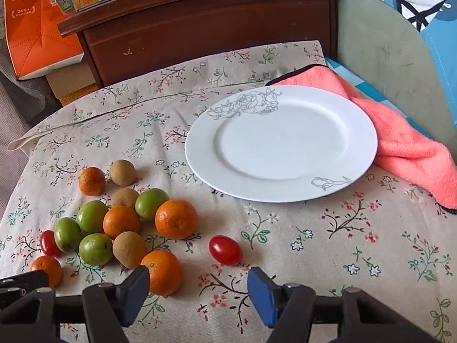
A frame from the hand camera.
the lone tomato width estimate (centimetres)	3
depth to the flowered cloth (centimetres)	18
dist the white plate at pixel (280, 149) to the flowered cloth at pixel (370, 254) (centimetres)	14
the lone tomato vs the white plate nearer	lone tomato
